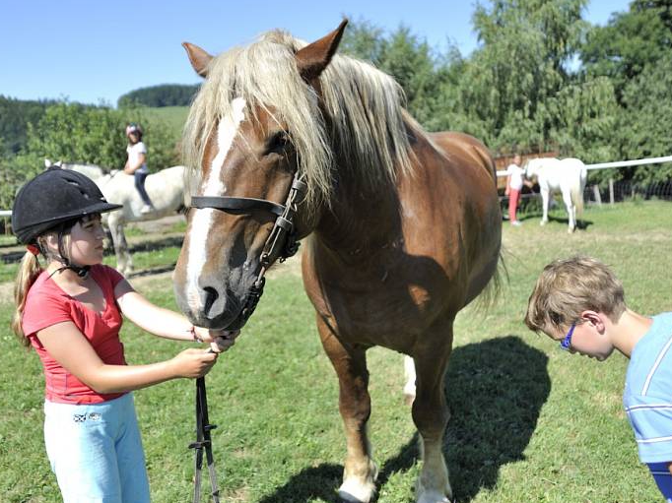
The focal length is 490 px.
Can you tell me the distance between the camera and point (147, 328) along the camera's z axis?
2.04m

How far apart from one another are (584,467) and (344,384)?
4.95ft

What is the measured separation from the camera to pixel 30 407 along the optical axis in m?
4.02

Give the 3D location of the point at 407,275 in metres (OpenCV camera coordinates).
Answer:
(0.33, 0.11, 2.27)

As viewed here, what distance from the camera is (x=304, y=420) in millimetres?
3716

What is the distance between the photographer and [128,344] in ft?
17.7

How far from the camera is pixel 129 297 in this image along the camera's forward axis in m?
2.08

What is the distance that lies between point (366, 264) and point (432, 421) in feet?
3.55

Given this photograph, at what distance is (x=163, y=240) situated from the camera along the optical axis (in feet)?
44.8

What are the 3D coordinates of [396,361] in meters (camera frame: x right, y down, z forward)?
(0.58, 1.06, 4.76)

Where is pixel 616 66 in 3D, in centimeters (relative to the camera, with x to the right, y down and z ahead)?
(1775, -1174, 3107)

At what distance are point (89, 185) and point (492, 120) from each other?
63.2ft

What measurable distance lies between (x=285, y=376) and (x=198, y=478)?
2.50 metres

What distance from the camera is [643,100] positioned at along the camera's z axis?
23247mm

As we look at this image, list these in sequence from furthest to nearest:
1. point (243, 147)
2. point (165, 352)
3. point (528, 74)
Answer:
1. point (528, 74)
2. point (165, 352)
3. point (243, 147)

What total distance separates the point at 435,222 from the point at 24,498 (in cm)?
282

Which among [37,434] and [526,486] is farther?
[37,434]

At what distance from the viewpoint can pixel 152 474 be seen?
312 centimetres

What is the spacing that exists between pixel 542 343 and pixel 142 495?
3.82 metres

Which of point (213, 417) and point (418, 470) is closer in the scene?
point (418, 470)

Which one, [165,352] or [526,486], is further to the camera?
[165,352]

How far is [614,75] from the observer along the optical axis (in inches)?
1221

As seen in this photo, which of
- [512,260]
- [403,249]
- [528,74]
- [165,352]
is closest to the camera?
[403,249]
